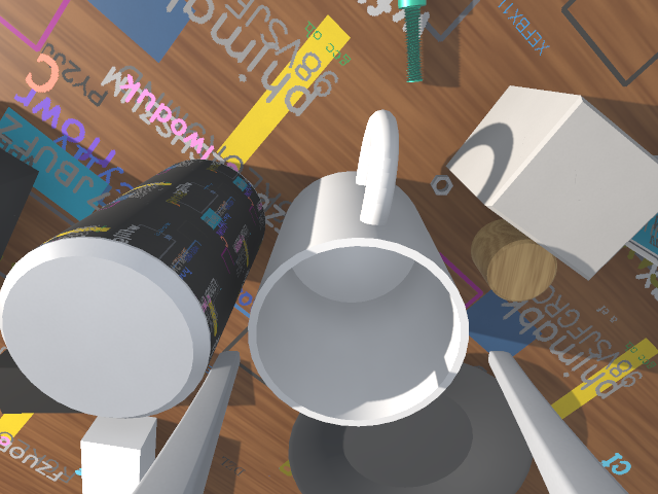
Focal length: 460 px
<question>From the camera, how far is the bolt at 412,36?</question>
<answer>Looks like 0.207 metres.</answer>
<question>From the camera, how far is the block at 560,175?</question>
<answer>Looks like 0.165 metres.</answer>
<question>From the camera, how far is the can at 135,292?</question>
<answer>Looks like 0.132 metres.</answer>
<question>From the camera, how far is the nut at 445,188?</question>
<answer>Looks like 0.240 metres.</answer>
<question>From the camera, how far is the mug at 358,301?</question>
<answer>Looks like 0.265 metres.</answer>
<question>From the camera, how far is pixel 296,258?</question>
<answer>Looks like 0.153 metres.</answer>
